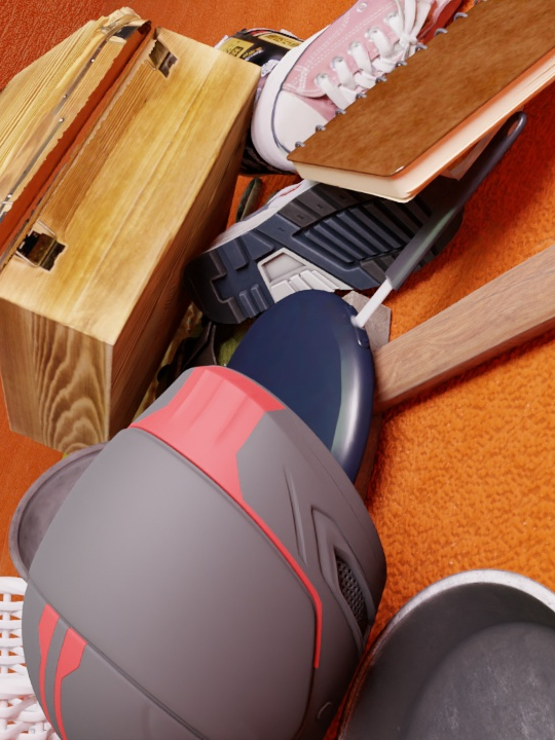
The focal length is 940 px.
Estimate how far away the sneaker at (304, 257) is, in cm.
70.6
